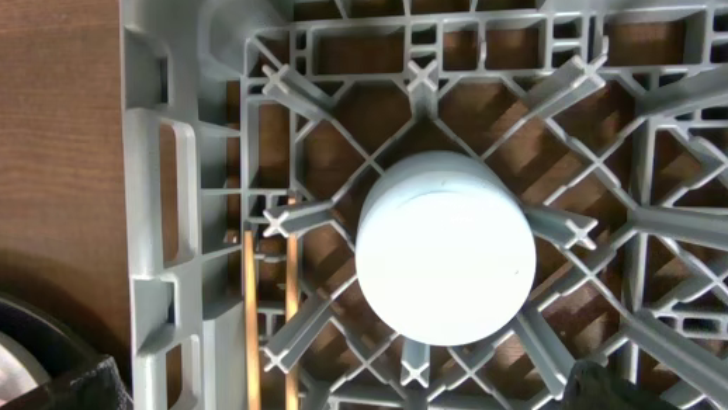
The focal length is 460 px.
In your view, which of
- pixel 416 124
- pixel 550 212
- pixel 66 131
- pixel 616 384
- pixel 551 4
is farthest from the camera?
pixel 66 131

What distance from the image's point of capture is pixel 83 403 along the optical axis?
0.255ft

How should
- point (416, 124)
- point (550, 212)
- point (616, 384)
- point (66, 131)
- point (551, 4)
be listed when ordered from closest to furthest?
1. point (616, 384)
2. point (550, 212)
3. point (551, 4)
4. point (416, 124)
5. point (66, 131)

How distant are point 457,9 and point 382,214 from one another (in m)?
0.146

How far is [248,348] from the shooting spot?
25.0 cm

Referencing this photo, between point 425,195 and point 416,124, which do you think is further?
point 416,124

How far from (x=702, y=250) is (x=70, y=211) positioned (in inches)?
14.24

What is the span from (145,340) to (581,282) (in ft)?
0.642

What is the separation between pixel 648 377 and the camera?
0.774 feet

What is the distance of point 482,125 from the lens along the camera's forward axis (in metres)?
0.246

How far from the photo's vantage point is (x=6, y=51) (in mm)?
291

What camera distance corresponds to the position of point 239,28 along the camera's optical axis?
0.754 feet

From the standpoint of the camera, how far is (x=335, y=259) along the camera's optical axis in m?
0.258

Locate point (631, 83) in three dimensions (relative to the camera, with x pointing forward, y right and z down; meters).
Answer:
(0.221, 0.125, -0.057)

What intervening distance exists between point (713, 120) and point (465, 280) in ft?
0.524

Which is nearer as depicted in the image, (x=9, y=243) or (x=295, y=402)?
(x=295, y=402)

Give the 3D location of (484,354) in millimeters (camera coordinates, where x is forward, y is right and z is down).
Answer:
(236, 61, 77)

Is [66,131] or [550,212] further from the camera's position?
[66,131]

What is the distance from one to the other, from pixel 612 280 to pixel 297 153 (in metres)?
0.177

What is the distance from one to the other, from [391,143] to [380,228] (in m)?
0.098

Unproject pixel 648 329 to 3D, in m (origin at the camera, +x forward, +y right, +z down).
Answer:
(0.212, 0.128, 0.056)

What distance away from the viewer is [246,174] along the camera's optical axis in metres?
0.248

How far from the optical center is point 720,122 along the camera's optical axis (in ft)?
0.710
